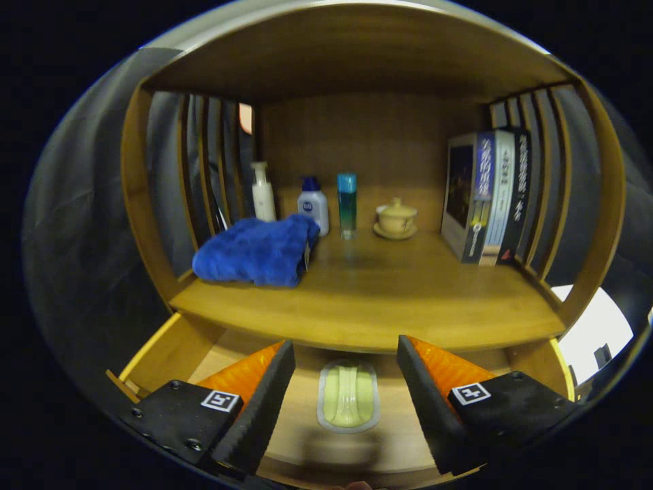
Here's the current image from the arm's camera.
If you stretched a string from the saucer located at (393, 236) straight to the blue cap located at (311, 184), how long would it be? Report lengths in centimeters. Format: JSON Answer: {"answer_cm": 20.6}
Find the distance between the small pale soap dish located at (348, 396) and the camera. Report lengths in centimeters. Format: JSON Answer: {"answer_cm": 21.3}
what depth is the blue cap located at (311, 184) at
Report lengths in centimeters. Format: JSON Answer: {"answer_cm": 44.4}
